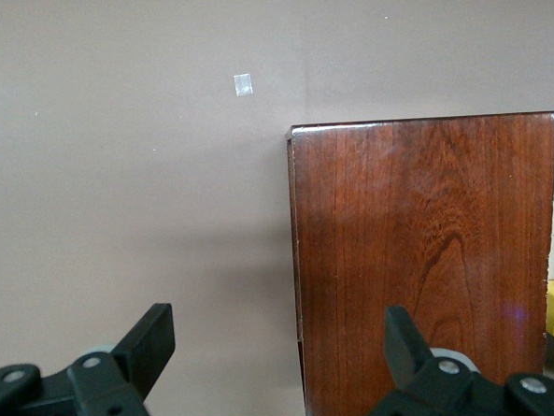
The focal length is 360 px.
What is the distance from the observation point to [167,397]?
607 mm

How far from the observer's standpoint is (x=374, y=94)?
53.6cm

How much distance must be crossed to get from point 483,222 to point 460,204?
0.031 metres

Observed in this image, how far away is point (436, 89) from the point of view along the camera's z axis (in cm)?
53.5

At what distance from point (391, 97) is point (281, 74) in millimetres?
167

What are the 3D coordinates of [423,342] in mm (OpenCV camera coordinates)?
(47, 43, 115)

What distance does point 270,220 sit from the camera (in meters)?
0.562

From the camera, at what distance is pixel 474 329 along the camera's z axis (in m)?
0.376

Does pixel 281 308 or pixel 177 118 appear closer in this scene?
pixel 177 118

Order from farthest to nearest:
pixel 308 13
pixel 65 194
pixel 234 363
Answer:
pixel 234 363, pixel 65 194, pixel 308 13

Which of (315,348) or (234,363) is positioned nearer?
(315,348)

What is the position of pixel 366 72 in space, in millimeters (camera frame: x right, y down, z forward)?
(132, -199, 530)

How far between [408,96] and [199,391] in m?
0.579

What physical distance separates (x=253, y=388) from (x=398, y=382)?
547 millimetres

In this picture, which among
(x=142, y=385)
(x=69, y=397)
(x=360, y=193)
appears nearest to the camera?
(x=69, y=397)

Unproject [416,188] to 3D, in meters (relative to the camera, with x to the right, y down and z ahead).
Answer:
(0.135, -0.019, 0.351)

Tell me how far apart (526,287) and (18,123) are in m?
0.697

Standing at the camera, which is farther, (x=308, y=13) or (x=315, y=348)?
(x=308, y=13)

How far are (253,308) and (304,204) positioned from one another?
0.960 ft

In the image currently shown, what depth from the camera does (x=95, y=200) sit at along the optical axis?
0.556 metres

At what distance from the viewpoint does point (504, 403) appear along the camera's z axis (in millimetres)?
91

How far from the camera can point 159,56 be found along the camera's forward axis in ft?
1.715

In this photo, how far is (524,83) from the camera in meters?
0.535
